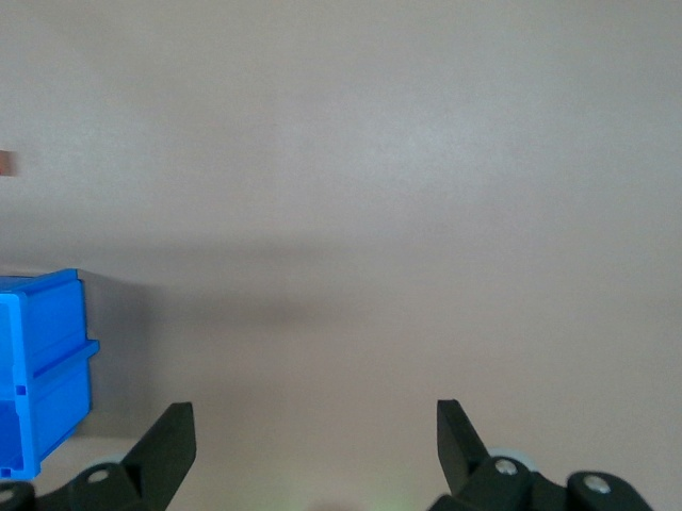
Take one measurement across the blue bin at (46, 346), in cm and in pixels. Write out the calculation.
Real size ≈ 24.8 cm
Opposite edges: (49, 274), (49, 454)
Size in pixels = 454 - 274 = 180 px
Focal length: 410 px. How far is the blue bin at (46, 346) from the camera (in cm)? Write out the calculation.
Depth = focal length · real size / size in pixels = 410 · 24.8 / 180 = 56.5 cm
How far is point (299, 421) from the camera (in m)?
0.670
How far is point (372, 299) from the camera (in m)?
0.634
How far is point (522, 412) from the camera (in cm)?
65.9
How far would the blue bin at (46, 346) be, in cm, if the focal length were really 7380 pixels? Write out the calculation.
Depth = focal length · real size / size in pixels = 7380 · 24.8 / 180 = 1016.8 cm
